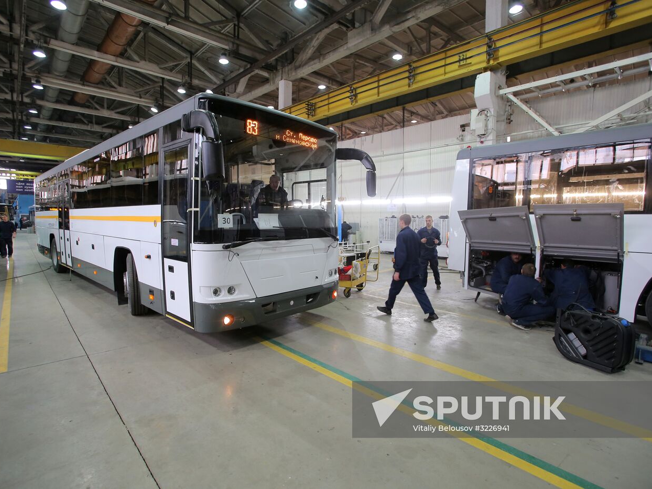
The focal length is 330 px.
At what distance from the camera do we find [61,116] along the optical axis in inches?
810

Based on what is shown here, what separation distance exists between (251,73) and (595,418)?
1414cm

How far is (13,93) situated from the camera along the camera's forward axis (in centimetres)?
1512

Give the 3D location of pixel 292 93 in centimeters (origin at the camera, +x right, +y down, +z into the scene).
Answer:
(-163, -741, 1614)

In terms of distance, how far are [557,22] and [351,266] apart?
7568mm

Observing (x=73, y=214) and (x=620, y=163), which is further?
(x=73, y=214)

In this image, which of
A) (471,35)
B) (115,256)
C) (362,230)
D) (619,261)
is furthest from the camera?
(362,230)

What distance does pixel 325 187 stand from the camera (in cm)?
509

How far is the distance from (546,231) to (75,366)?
7157 mm

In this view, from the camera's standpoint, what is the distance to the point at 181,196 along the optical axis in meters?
4.14

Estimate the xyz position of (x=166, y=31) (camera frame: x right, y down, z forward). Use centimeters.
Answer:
(-580, -778, 1204)

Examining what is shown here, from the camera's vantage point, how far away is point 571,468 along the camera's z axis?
2.42 m

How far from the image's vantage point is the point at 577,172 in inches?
232

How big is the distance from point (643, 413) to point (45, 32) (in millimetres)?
17973

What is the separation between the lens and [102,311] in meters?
6.33

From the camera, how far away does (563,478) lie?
2.32 meters

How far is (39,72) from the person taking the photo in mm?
12751

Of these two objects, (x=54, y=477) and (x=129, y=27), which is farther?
(x=129, y=27)

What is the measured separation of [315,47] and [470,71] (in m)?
5.63

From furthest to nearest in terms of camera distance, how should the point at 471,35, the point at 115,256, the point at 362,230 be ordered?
the point at 362,230 → the point at 471,35 → the point at 115,256

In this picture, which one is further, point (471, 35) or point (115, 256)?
point (471, 35)

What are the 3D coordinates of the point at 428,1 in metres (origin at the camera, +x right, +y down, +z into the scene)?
(2.92, -6.91, 9.40)

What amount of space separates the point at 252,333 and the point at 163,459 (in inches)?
109
